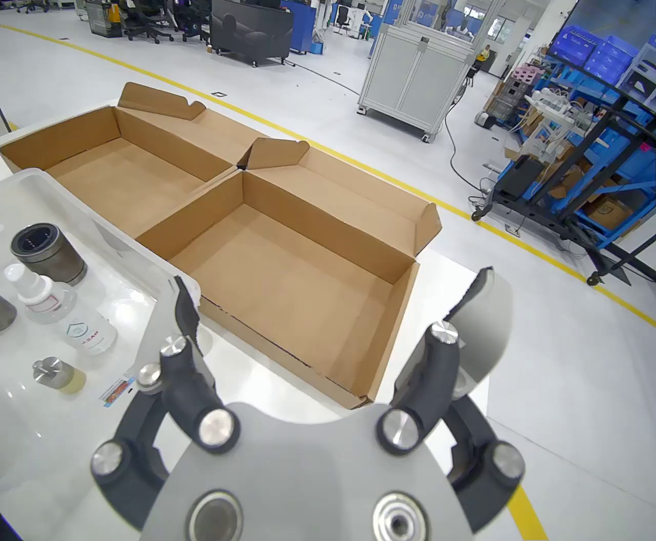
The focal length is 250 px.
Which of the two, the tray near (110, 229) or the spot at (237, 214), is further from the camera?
The spot at (237, 214)
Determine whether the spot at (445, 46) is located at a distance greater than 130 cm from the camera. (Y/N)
Y
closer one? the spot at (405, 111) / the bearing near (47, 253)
The bearing near (47, 253)
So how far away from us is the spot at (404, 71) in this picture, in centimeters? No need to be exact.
206 cm
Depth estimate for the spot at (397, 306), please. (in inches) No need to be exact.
12 in
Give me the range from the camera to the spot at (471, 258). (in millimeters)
1338 mm
